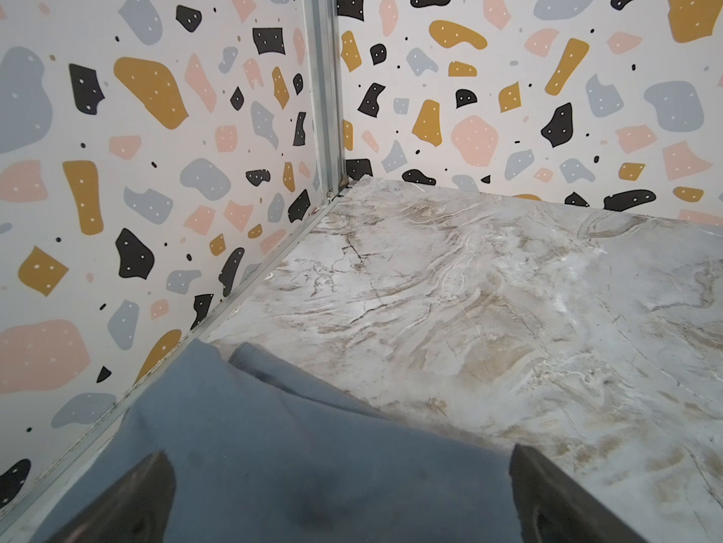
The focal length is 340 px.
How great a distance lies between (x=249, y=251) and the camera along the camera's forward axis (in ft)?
1.354

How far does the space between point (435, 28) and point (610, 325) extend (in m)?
0.345

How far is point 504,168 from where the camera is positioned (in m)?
0.458

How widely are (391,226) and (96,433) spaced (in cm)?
33.7

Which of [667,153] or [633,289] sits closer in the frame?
[633,289]

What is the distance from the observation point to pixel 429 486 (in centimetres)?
15.8

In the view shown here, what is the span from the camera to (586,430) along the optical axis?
0.700 ft

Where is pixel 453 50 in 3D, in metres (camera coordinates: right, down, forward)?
(0.105, -0.241, 0.410)

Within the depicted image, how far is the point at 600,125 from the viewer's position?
398mm

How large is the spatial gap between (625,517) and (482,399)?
0.083 m

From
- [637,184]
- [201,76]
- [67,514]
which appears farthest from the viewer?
[637,184]

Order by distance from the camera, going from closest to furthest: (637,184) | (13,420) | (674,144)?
(13,420), (674,144), (637,184)

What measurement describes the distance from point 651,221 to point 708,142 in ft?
0.275

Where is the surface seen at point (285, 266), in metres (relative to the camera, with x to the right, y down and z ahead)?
(-0.080, -0.004, 0.351)

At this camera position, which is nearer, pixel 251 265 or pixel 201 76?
pixel 201 76

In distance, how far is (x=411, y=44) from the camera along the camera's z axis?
16.63 inches

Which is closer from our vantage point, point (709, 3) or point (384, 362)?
point (384, 362)

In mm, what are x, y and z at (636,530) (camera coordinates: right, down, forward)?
(135, 119, 174)

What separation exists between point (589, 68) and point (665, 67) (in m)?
0.063

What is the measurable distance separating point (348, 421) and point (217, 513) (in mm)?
74

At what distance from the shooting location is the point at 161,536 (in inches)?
3.32

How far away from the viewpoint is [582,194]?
440 millimetres

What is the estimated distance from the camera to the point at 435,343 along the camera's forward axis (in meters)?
0.268
